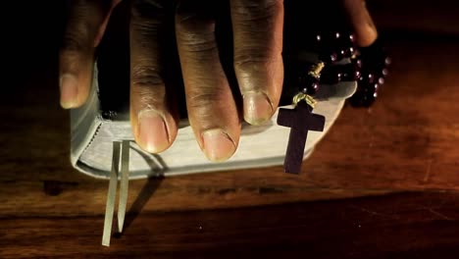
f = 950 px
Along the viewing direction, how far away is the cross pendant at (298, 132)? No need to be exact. 0.42 meters
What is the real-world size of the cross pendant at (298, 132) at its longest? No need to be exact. 0.03 meters
